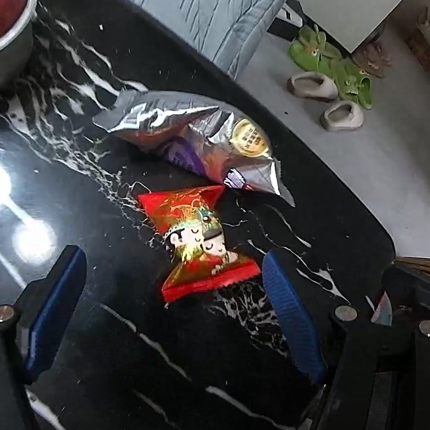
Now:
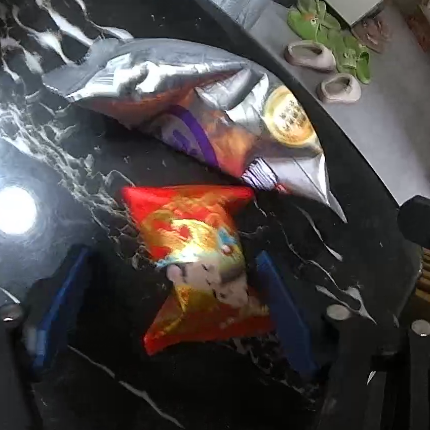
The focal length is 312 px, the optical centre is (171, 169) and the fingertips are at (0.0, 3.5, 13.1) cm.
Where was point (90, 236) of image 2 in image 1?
[120, 226]
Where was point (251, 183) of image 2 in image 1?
[229, 185]
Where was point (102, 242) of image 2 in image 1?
[128, 230]
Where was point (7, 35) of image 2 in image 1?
[55, 86]
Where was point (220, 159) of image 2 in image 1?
[207, 170]
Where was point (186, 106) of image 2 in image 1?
[183, 136]
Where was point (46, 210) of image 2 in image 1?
[90, 209]
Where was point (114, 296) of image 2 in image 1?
[136, 267]
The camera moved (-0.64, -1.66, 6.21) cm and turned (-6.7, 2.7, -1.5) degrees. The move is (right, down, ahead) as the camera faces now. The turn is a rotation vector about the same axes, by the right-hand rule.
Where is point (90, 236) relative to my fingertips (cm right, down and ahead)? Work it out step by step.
Match in image 1: (120, 226)
Lens distortion: small
Without the rotation = (120, 226) rotated by (6.7, -2.7, 1.5) degrees = (105, 188)
Parallax in y = 188 − 236 = -48 px
Pixels from centre = 188 − 169 = 19 px
Depth = (focal length × move down − pixels from centre × move ahead) ÷ parallax = (312 × (-1.66) − 19 × 6.21) ÷ (-48) = (-517.92 − 117.99) ÷ (-48) = -635.91 ÷ (-48) = 13.2 cm
Right of the camera ≈ -3.6 cm
Down from the camera ≈ 3.0 cm
From the fingertips = (right, down, depth) − fingertips = (-3.6, 3.0, 13.2) − (0.0, 3.5, 13.1) = (-3.6, -0.5, 0.1) cm
Between the fingers? maybe
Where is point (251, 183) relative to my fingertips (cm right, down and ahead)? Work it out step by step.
Match in image 1: (229, 185)
Lens distortion: small
Without the rotation = (229, 185) rotated by (6.7, -2.7, 1.5) degrees = (214, 150)
Parallax in x = 214 − 251 = -37 px
Pixels from centre = 214 − 171 = 43 px
Depth = (focal length × move right − pixels from centre × move ahead) ÷ parallax = (312 × (-0.64) − 43 × 6.21) ÷ (-37) = (-199.68 − 267.03) ÷ (-37) = -466.71 ÷ (-37) = 12.6 cm
Right of the camera = (x − centre x) × depth ÷ focal length = (251 − 171) × 12.6 ÷ 312 = 3.2 cm
Down from the camera = (y − centre y) × depth ÷ focal length = (183 − 169) × 12.6 ÷ 312 = 0.6 cm
From the fingertips = (right, down, depth) − fingertips = (3.2, 0.6, 12.6) − (0.0, 3.5, 13.1) = (3.2, -2.9, -0.5) cm
Between the fingers? no
